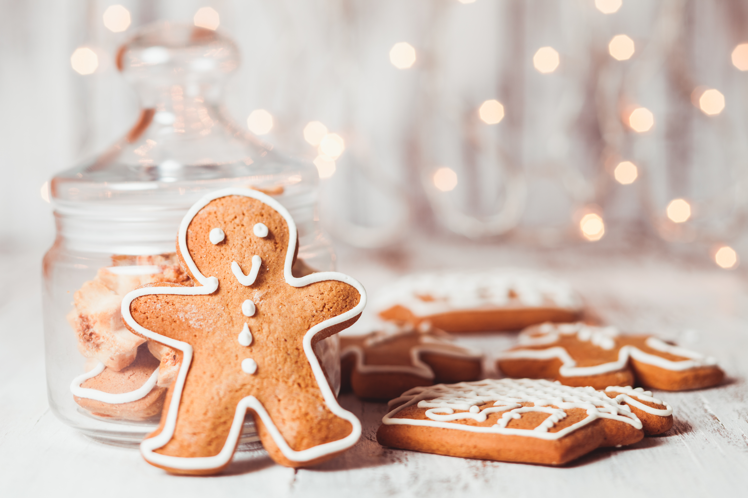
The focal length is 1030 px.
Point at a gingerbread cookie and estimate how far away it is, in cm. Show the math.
Pixel: (516, 421)
Edges: (384, 421), (671, 419)
Apparent span = sqrt((671 - 384)^2 + (421 - 419)^2) = 287 px
True span ≈ 11.1 cm
Depth = focal length * true span / apparent span = 1030 * 11.1 / 287 = 39.8 cm
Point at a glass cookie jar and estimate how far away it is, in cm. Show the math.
Pixel: (144, 230)
Edges: (84, 433), (219, 33)
Apparent span = sqrt((219 - 84)^2 + (433 - 33)^2) = 422 px
True span ≈ 17.0 cm
Depth = focal length * true span / apparent span = 1030 * 17.0 / 422 = 41.5 cm
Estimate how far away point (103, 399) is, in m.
0.394
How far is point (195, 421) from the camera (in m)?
0.372
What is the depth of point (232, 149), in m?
0.435
